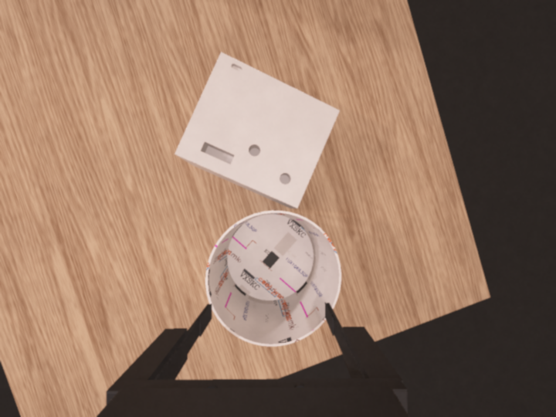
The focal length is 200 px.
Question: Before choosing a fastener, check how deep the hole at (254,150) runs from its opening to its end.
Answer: 1.3 centimetres

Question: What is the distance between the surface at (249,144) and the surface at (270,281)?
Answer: 17.8 centimetres

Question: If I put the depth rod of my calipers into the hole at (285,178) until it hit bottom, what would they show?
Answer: 1.2 centimetres

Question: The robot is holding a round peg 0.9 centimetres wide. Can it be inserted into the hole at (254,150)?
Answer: yes

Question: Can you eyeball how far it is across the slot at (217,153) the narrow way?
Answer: 1.1 centimetres

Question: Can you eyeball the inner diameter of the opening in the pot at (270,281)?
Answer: 12.5 centimetres

